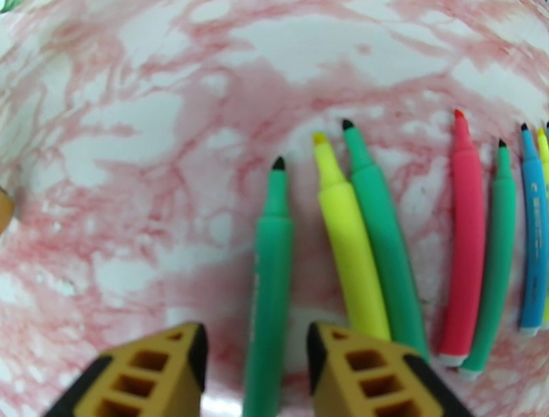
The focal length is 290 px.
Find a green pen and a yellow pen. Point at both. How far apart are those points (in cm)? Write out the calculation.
Green pen: pixel (272, 260), depth ≈ 10.7 cm
Yellow pen: pixel (347, 247), depth ≈ 10.4 cm
Offset across the image ≈ 2.9 cm
Depth offset = 10.7 - 10.4 = 0.3 cm
Straight-line distance = √(offset across the image² + depth offset²) = √(2.9² + 0.3²) = 2.9 cm
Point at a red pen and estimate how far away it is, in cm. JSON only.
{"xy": [466, 241], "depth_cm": 9.7}
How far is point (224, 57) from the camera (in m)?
0.15
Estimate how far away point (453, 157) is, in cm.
11.2
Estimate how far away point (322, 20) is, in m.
0.15
